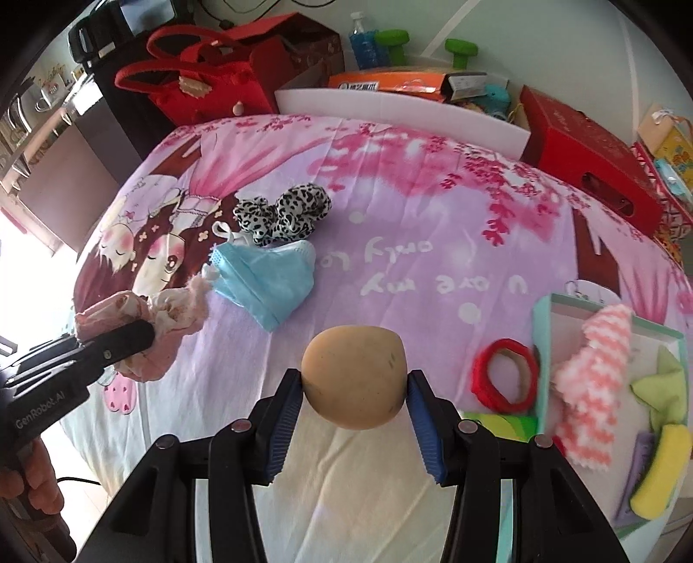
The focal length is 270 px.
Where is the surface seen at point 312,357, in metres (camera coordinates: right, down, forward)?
(-0.017, 0.023, 0.114)

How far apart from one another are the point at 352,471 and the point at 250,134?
0.44 m

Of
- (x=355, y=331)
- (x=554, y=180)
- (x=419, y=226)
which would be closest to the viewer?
(x=355, y=331)

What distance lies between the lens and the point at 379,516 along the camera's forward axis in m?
0.14

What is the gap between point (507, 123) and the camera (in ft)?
0.84

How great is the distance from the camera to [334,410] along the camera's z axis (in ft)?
0.36

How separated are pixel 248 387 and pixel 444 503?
171mm

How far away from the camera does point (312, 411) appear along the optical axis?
0.18m

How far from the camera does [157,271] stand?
0.24 m

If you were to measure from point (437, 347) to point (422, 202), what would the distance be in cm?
14.5

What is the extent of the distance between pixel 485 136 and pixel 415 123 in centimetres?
10.4

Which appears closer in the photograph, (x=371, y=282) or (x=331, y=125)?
(x=371, y=282)

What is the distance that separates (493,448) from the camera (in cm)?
6.4

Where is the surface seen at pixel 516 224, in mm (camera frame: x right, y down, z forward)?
(173, -86, 232)

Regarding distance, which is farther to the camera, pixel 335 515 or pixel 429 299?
pixel 429 299

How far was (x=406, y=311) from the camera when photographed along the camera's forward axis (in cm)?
20.4

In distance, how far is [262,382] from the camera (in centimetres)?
18.8
